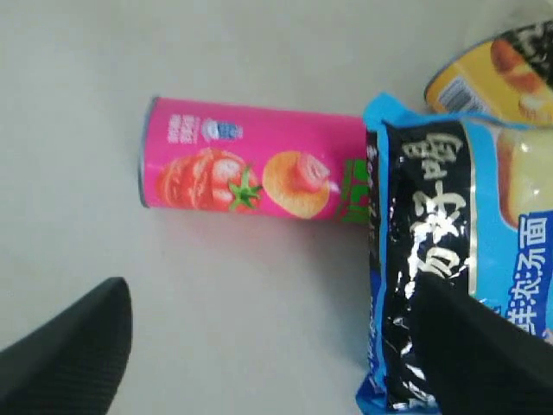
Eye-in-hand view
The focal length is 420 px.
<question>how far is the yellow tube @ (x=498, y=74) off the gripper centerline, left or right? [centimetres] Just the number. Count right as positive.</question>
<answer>+14.8</answer>
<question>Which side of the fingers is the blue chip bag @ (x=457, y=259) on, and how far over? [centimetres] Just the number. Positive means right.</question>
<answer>+8.5</answer>
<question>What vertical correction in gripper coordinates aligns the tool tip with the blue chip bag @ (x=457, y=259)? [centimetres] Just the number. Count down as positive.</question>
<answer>+2.7</answer>
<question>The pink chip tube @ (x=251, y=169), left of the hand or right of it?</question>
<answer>left</answer>
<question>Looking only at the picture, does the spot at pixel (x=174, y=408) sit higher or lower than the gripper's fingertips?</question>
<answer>lower</answer>
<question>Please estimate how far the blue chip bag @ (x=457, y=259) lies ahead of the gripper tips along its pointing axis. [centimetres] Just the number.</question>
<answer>7.2</answer>
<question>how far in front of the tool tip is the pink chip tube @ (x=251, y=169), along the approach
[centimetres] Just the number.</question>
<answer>11.2</answer>
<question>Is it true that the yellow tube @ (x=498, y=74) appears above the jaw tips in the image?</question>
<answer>yes</answer>
